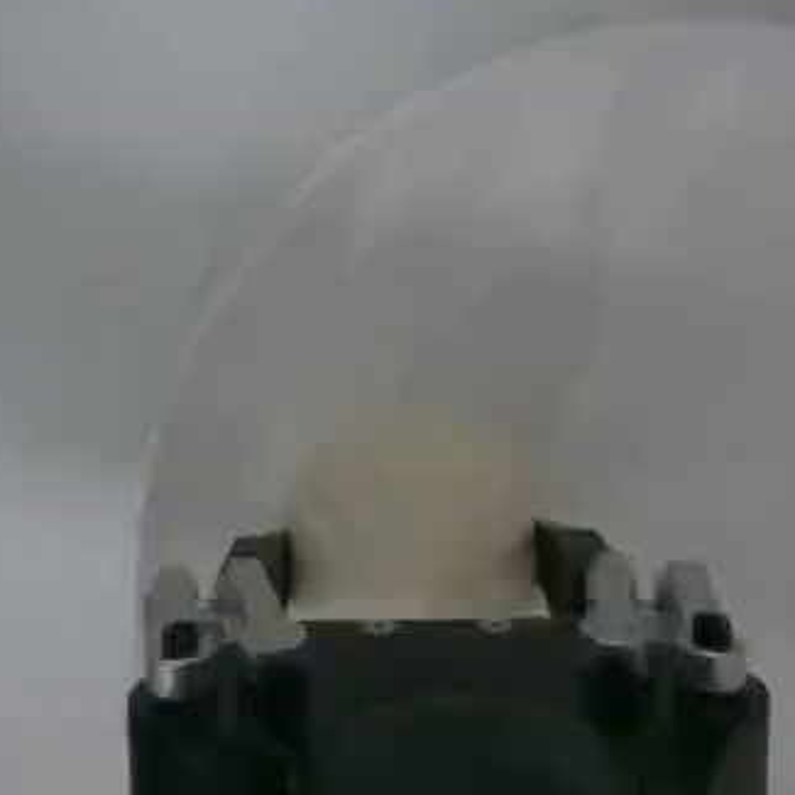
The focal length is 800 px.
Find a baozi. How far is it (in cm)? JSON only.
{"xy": [419, 500], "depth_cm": 19.8}
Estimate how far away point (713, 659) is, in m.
0.127
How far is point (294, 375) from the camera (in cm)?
23.3
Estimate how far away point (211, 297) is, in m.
0.248
